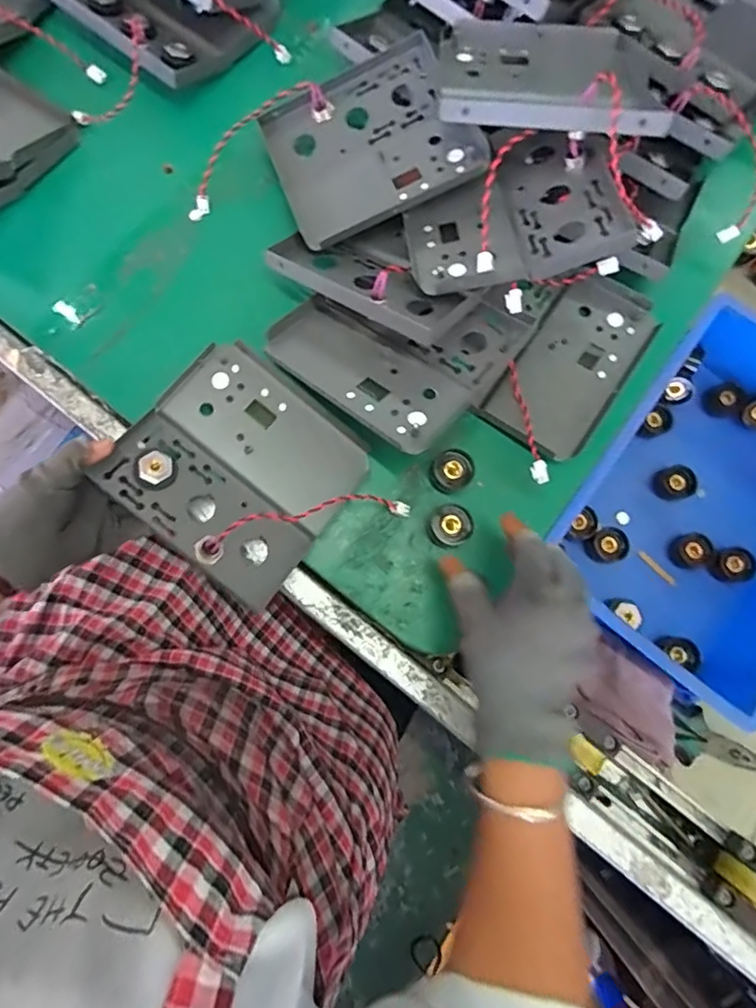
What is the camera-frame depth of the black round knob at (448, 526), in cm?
41.8
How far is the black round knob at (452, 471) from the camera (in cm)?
43.0
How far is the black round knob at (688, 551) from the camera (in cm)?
49.8
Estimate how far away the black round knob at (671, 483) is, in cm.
51.1
